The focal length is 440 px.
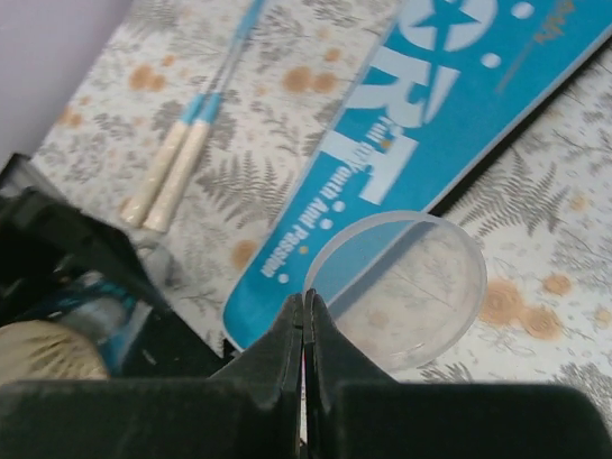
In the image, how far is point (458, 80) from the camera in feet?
1.560

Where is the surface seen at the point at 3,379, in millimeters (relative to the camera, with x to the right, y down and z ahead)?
(-130, 65, 187)

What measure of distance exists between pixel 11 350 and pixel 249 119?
452mm

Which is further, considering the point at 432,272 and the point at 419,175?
the point at 419,175

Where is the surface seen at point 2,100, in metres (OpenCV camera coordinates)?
(-0.488, -0.208, 0.714)

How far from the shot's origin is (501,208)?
44.1cm

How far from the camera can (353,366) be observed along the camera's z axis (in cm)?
8.3

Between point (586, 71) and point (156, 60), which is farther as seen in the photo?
point (156, 60)

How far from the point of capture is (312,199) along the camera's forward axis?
50.6 centimetres

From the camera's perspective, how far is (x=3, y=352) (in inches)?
7.50

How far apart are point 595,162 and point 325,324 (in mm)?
420

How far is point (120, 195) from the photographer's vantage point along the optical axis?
65.5 centimetres

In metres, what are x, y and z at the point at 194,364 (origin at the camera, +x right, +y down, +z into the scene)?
(-0.137, 0.166, 0.537)

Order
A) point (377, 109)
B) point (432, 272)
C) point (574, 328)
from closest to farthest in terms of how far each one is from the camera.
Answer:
1. point (432, 272)
2. point (574, 328)
3. point (377, 109)

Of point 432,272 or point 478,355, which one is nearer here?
point 432,272

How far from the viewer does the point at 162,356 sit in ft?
1.833

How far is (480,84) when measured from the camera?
1.519ft

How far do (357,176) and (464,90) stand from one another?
5.65 inches

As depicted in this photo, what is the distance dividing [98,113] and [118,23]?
0.184 meters

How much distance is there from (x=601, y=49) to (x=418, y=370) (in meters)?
0.368

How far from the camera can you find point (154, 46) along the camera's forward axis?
2.318ft

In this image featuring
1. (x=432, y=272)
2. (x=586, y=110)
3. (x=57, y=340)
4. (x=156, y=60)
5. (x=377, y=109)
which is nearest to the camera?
(x=432, y=272)

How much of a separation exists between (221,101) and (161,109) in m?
0.108
